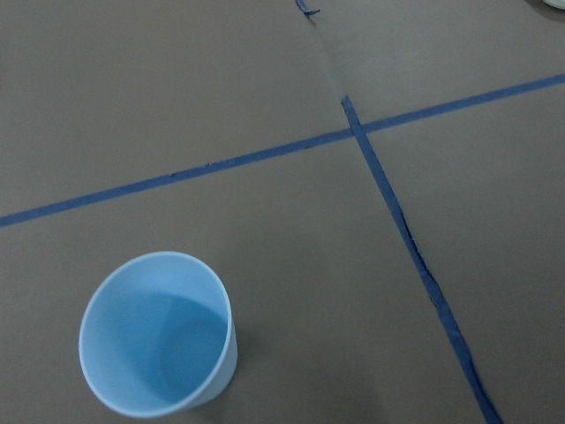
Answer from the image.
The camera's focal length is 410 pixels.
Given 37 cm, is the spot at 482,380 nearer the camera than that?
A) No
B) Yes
B
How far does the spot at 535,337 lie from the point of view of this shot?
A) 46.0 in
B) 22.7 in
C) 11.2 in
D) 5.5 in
C
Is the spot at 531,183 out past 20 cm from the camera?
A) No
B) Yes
B
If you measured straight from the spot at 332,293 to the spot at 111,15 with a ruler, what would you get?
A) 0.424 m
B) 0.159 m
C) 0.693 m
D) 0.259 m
A
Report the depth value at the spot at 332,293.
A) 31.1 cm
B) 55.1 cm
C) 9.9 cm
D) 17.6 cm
A
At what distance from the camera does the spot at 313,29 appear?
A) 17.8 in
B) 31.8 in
A
